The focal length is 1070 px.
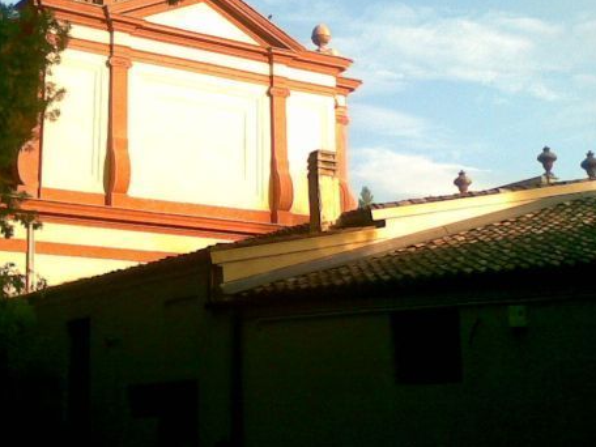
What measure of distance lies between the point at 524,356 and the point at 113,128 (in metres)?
14.3

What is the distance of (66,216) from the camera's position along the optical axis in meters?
22.1

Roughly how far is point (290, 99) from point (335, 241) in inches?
506

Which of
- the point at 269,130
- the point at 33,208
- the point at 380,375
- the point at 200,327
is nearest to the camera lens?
the point at 380,375

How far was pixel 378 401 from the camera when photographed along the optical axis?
11937 millimetres

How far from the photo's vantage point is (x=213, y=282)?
1347 centimetres

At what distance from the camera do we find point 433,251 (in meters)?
13.6

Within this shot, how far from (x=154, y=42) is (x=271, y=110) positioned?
11.1 feet

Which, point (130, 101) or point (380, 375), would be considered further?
point (130, 101)

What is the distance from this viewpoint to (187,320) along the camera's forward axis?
14.6 metres

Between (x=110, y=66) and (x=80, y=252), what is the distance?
14.9ft

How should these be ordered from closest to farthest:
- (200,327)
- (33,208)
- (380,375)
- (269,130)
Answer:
(380,375) < (200,327) < (33,208) < (269,130)

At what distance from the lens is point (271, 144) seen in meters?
26.0

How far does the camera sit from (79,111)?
922 inches

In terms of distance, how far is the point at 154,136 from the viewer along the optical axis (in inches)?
957

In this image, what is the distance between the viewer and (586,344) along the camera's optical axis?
36.2 ft

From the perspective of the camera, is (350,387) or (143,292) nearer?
(350,387)

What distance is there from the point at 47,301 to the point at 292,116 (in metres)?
10.1

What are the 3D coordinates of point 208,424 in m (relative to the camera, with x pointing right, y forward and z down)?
(-1.14, 13.66, 2.55)

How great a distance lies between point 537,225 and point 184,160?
11.9 metres

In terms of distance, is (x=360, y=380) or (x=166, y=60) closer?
(x=360, y=380)

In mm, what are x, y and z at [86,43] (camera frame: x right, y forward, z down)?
(-4737, 23757, -4034)

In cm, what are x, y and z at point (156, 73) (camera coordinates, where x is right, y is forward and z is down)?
(-329, 2467, -348)
